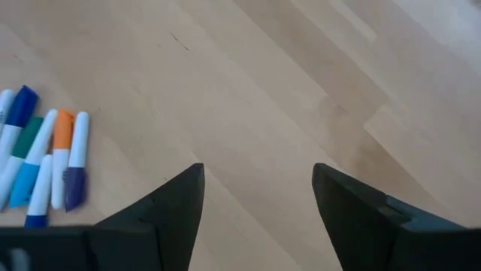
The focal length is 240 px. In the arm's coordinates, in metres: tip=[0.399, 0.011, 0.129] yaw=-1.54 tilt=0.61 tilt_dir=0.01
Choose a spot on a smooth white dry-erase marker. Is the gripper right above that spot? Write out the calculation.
Smooth white dry-erase marker: pixel (25, 178)
Spot straight below the gripper: (250, 186)
Error right in the image ≈ -0.192 m
Error up in the image ≈ 0.006 m
Image right, in the arm's axes = (cos(yaw), sin(yaw)) = (cos(-1.54), sin(-1.54)) = (0.031, -1.000)
Image up, in the arm's axes = (-sin(yaw), cos(yaw)) = (1.000, 0.031)
Move = error right · image right + error up · image up = -0.192 · (0.031, -1.000) + 0.006 · (1.000, 0.031) = (0.000, 0.192) m
Target = tip + move = (0.399, 0.011) + (0.000, 0.192) = (0.399, 0.203) m
Length of the move = √(0.000² + 0.192²) = 0.192 m
Lined up (within 0.02 m)? 0.192 ≥ 0.02, so no
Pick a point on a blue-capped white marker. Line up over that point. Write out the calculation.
Blue-capped white marker: pixel (20, 111)
Spot straight below the gripper: (250, 186)
Error right in the image ≈ -0.207 m
Error up in the image ≈ 0.064 m
Image right, in the arm's axes = (cos(yaw), sin(yaw)) = (cos(-1.54), sin(-1.54)) = (0.031, -1.000)
Image up, in the arm's axes = (-sin(yaw), cos(yaw)) = (1.000, 0.031)
Move = error right · image right + error up · image up = -0.207 · (0.031, -1.000) + 0.064 · (1.000, 0.031) = (0.058, 0.209) m
Target = tip + move = (0.399, 0.011) + (0.058, 0.209) = (0.457, 0.220) m
Length of the move = √(0.058² + 0.209²) = 0.217 m
Lined up before the move (within 0.02 m)? 0.217 ≥ 0.02, so no
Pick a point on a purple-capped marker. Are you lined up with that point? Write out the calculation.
Purple-capped marker: pixel (76, 176)
Spot straight below the gripper: (250, 186)
Error right in the image ≈ -0.152 m
Error up in the image ≈ 0.008 m
Image right, in the arm's axes = (cos(yaw), sin(yaw)) = (cos(-1.54), sin(-1.54)) = (0.031, -1.000)
Image up, in the arm's axes = (-sin(yaw), cos(yaw)) = (1.000, 0.031)
Move = error right · image right + error up · image up = -0.152 · (0.031, -1.000) + 0.008 · (1.000, 0.031) = (0.003, 0.152) m
Target = tip + move = (0.399, 0.011) + (0.003, 0.152) = (0.402, 0.163) m
Length of the move = √(0.003² + 0.152²) = 0.152 m
Lined up (within 0.02 m)? 0.152 ≥ 0.02, so no
